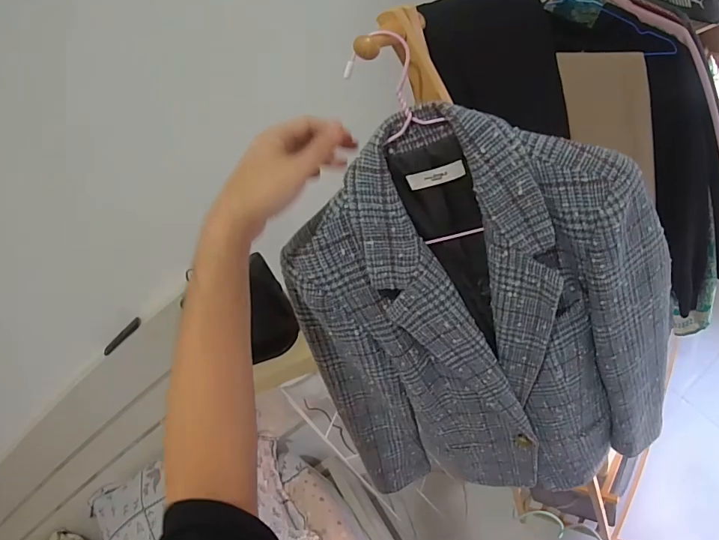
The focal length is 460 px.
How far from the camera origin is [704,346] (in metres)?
1.59

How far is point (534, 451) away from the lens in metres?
0.67

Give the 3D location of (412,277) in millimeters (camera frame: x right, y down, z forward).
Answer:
(54, 8, 472)

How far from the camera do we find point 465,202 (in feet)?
1.49

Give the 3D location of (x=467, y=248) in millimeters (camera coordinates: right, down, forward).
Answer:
(114, -24, 480)

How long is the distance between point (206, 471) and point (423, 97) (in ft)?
1.20

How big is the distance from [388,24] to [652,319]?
17.88 inches

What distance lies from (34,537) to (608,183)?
1.74 m

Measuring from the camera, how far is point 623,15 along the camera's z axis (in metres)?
0.66

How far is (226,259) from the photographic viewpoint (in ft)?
1.26

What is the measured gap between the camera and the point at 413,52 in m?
0.37

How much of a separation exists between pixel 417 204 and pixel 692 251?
791mm

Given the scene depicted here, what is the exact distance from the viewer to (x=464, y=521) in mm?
1413

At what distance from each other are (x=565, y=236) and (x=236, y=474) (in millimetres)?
378

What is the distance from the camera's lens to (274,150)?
1.350 ft

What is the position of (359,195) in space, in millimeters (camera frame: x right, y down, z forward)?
(-1, -70, 428)

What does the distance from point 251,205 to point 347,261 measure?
0.417 ft

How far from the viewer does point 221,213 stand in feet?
1.28
